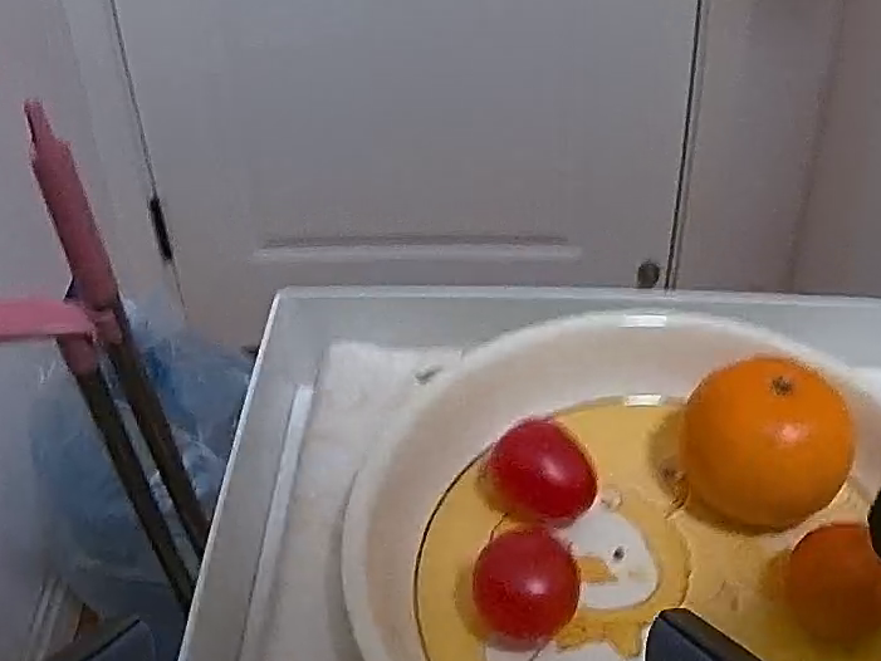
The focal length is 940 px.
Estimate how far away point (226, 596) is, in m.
0.257
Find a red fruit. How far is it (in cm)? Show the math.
Location: (541, 473)
Edge pixels: (507, 433), (577, 517)
Span in pixels = sqrt((577 - 507)^2 + (517 - 433)^2) = 109 px
Actual span ≈ 3.4 cm
Distance = focal length * actual span / span in pixels = 940 * 3.4 / 109 = 29.3 cm
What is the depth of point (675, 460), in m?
0.313
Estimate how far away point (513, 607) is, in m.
0.252
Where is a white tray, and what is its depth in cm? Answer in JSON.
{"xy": [862, 331], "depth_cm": 32.8}
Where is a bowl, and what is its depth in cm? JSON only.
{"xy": [603, 353], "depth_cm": 32.5}
